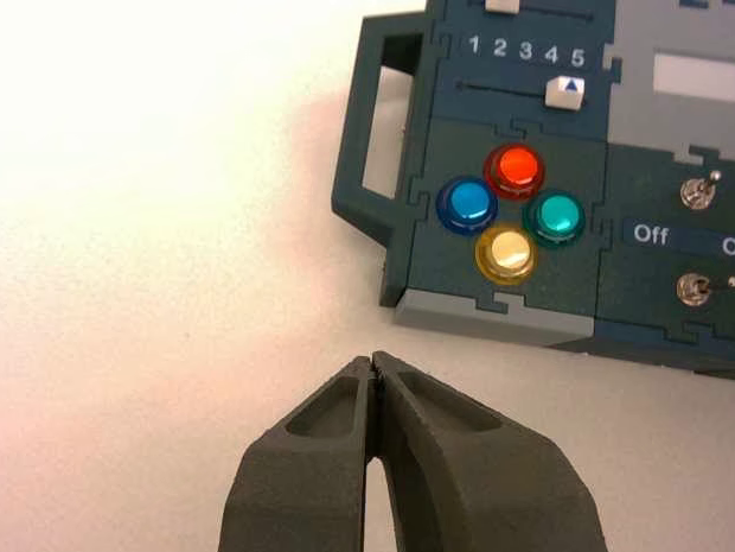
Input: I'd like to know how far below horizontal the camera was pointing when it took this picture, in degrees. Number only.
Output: 78
